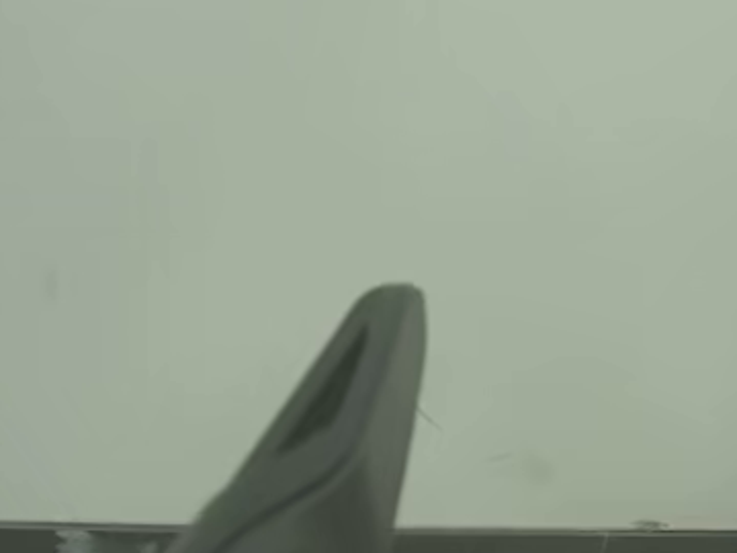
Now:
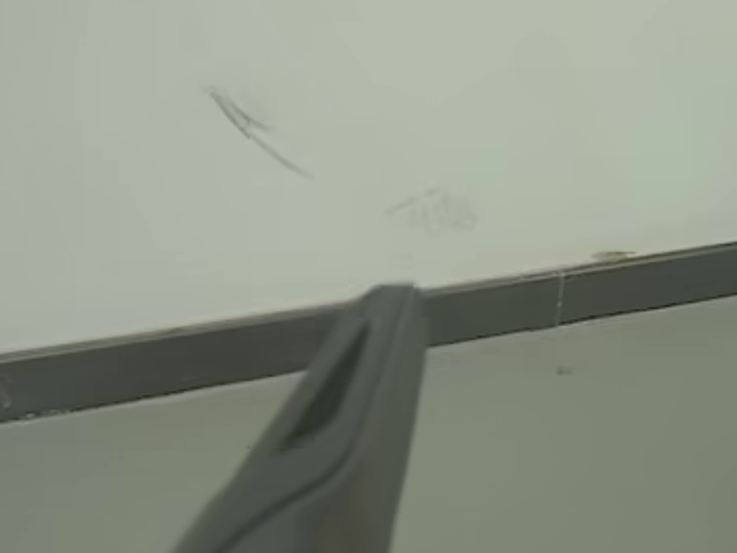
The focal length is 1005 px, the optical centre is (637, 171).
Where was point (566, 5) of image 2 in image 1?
[649, 330]
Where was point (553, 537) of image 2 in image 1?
out of view
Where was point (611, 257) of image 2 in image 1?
[646, 526]
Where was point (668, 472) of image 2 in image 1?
out of view
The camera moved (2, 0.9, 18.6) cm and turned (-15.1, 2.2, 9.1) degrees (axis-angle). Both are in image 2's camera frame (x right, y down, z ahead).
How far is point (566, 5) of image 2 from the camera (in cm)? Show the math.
In image 1: (649, 330)
Lens distortion: small
With the camera's turn undone = (649, 330) rotated by (15.1, -2.2, -9.1) degrees = (614, 64)
Disparity in y = 64 - 5 = 59 px
Pixels from centre = 64 - 171 = -107 px
Depth = (focal length · move down - pixels from centre · move ahead) / disparity = (1005 · 0.9 - (-107) · 18.6) / 59 = (904.5 - (-1990.2)) / 59 = 2894.7 / 59 = 49.1 cm
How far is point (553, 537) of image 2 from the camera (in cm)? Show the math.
In image 1: out of view, so can't triangulate
Estimated depth ≈ 50.5 cm
